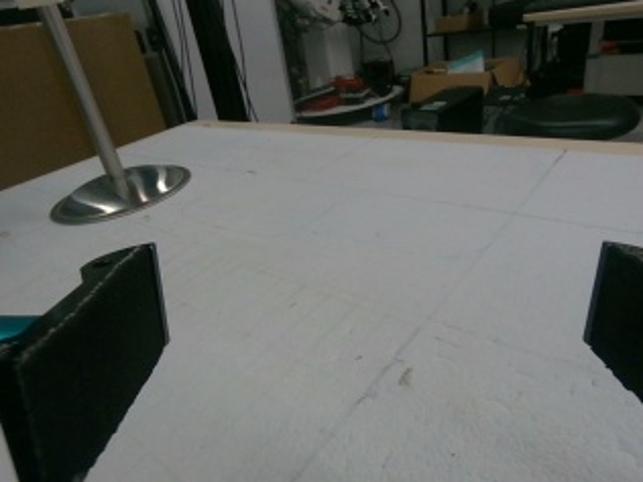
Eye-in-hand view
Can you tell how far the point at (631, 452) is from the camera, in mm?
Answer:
Its depth is about 148 mm.
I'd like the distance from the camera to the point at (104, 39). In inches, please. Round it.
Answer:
The point at (104, 39) sits about 72 in away.
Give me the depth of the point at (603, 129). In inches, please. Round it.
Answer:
Estimated at 40 in.
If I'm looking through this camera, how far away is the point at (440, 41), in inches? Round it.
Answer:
The depth is 129 in.
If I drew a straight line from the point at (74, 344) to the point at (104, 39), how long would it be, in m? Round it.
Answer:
Approximately 2.15 m.
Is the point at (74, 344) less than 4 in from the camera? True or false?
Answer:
true
